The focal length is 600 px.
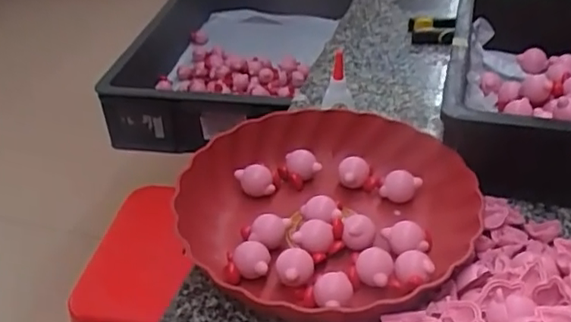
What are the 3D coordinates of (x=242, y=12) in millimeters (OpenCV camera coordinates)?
(-95, -325, 1354)

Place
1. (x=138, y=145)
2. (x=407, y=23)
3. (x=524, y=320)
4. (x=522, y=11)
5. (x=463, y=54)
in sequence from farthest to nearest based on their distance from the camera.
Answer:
(x=138, y=145) > (x=407, y=23) > (x=522, y=11) > (x=463, y=54) > (x=524, y=320)

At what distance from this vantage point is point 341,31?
79.5cm

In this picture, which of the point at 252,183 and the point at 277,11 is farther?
the point at 277,11

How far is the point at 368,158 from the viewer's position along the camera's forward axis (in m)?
0.56

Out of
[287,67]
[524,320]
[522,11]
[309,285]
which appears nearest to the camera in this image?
[524,320]

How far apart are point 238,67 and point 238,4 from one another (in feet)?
0.87

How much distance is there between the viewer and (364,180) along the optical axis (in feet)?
1.77

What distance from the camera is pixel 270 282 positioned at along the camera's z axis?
456mm

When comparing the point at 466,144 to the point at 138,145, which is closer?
the point at 466,144

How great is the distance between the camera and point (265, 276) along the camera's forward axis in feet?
1.50

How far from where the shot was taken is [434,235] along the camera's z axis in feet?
1.60

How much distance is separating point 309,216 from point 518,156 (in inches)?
7.52

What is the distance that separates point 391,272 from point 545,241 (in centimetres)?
13.4

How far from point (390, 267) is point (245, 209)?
0.15 metres

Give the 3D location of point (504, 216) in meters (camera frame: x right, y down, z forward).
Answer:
(0.181, 0.045, 0.490)

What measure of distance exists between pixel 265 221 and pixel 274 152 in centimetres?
8.9

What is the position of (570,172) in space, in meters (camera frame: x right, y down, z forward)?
(0.250, 0.010, 0.520)

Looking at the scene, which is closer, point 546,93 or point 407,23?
point 546,93

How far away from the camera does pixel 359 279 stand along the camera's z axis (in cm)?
45.0

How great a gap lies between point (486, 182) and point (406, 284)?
176 millimetres

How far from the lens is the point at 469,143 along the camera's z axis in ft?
1.71

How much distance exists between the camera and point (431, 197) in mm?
524
